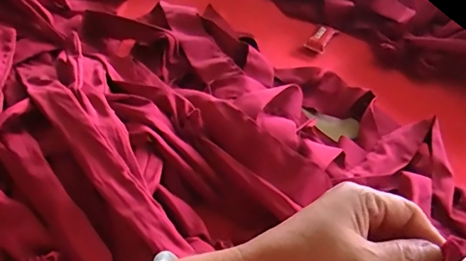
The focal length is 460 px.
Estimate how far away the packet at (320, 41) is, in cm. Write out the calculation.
Opposite edges: (330, 27), (310, 51)
Real span ≈ 4.5 cm
Span in pixels = √((330 − 310)² + (51 − 27)²) = 31 px
Depth = focal length × real span ÷ span in pixels = 460 × 4.5 ÷ 31 = 66.8 cm
